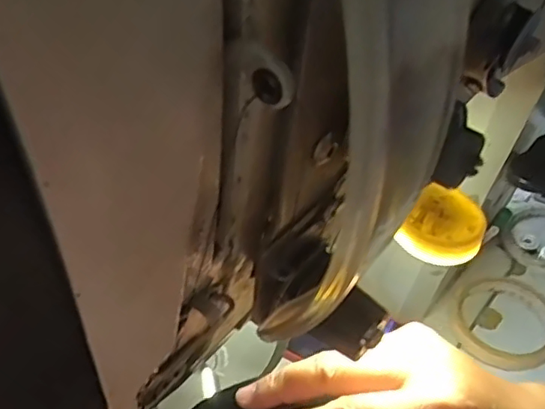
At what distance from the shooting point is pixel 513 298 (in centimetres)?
53.5

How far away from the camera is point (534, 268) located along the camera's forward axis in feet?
1.844

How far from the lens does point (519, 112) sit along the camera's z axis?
33.6cm

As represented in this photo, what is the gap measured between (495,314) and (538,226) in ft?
0.369

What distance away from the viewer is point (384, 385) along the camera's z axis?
0.805 feet

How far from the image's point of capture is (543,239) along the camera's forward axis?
59.5 centimetres

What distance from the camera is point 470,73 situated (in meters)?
0.184

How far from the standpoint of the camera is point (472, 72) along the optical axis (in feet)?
0.603

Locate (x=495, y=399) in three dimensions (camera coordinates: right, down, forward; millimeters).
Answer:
(93, 81, 250)

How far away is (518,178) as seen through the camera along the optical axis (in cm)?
35.5

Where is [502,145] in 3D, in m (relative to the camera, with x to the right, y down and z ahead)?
(0.137, -0.035, 0.359)

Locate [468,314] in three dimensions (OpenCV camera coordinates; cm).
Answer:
(17.8, 9.9, 54.2)

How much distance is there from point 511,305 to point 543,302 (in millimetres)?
26

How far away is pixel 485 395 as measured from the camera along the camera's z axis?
248 millimetres
